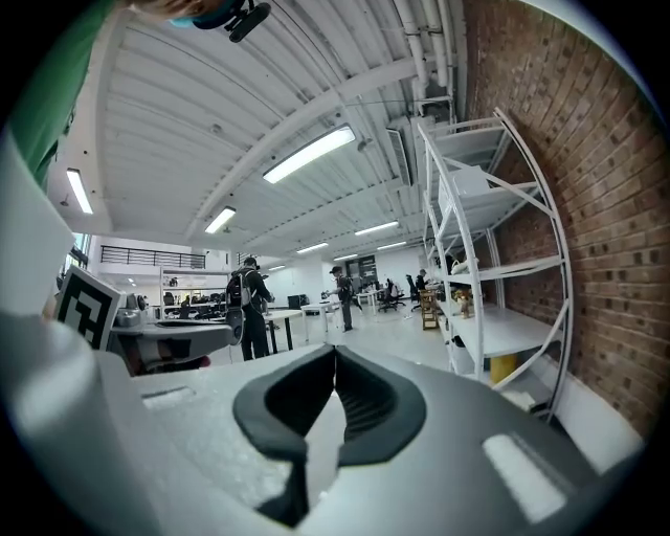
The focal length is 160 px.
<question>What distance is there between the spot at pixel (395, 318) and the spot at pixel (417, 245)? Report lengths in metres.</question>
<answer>Around 2.64m.</answer>
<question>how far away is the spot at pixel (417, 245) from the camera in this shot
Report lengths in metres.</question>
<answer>Looks like 5.05m.</answer>
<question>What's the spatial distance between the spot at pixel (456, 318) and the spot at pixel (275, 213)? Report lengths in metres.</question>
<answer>Straight line: 3.71m.</answer>
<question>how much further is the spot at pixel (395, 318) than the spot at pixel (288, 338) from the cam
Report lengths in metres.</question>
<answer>The spot at pixel (395, 318) sits 1.64m further back.</answer>
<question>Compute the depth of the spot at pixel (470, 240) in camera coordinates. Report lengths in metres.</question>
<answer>I'd estimate 0.61m.</answer>
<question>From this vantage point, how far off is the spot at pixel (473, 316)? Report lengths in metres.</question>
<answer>The camera is 1.17m from the spot at pixel (473, 316).</answer>
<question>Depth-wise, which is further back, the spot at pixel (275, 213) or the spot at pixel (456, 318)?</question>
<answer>Farther: the spot at pixel (275, 213)</answer>
